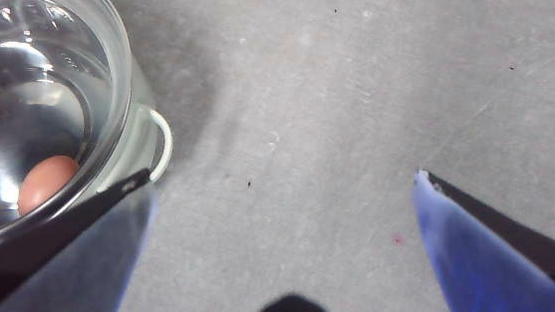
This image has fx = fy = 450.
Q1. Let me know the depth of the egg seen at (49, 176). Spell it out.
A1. Thirty-seven centimetres.

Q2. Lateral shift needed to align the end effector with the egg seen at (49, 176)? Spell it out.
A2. Left by nineteen centimetres.

